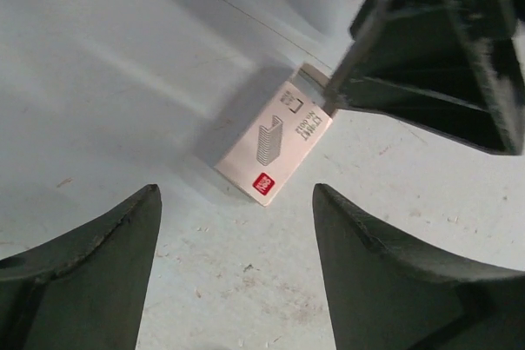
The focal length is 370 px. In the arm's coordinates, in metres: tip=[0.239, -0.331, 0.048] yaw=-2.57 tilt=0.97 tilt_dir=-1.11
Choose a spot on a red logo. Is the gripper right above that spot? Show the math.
Red logo: at (263, 182)
Going straight down, the gripper lands at: (224, 188)
Error right in the image ≈ 0.017 m
Error up in the image ≈ 0.002 m
Image right, in the arm's axes = (cos(yaw), sin(yaw)) = (cos(-2.57), sin(-2.57)) = (-0.841, -0.541)
Image up, in the arm's axes = (-sin(yaw), cos(yaw)) = (0.541, -0.841)
Move = error right × image right + error up × image up = 0.017 × (-0.841, -0.541) + 0.002 × (0.541, -0.841) = (-0.013, -0.011) m
New position = tip + move = (0.239, -0.331) + (-0.013, -0.011) = (0.226, -0.342) m
Length of the move = √((-0.013)² + (-0.011)²) = 0.017 m
Lined up (within 0.02 m)? 0.017 < 0.02, so yes
